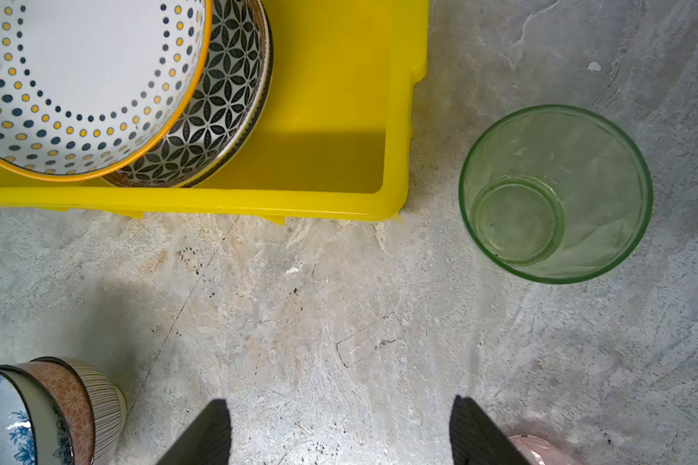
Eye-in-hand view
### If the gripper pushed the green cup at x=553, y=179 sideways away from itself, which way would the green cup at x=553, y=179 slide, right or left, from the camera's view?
Right.

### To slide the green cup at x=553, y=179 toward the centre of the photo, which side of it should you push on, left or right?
Right.

